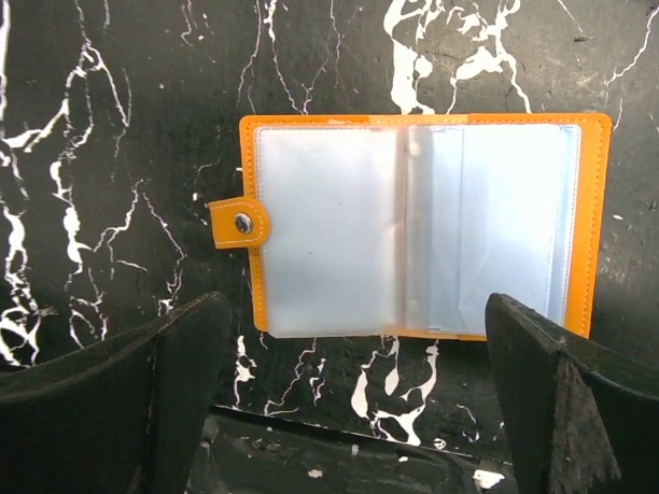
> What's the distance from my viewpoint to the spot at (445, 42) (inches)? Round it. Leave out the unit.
8
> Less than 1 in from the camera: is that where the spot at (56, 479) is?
no
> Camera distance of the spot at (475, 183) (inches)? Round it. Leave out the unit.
8
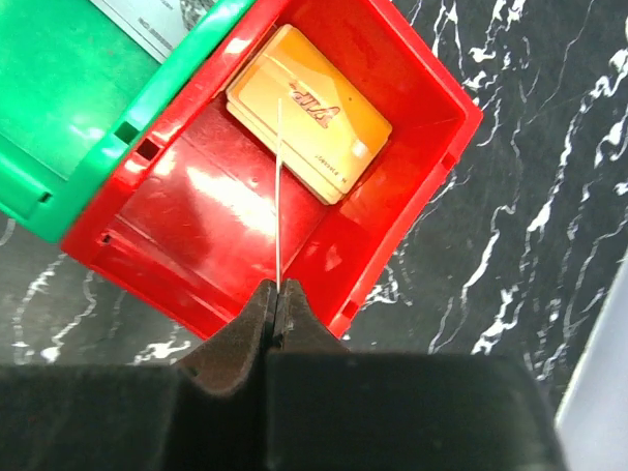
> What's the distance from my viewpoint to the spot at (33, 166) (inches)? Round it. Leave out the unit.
8
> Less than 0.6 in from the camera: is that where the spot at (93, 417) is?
no
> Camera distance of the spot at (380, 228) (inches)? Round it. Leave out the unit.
9
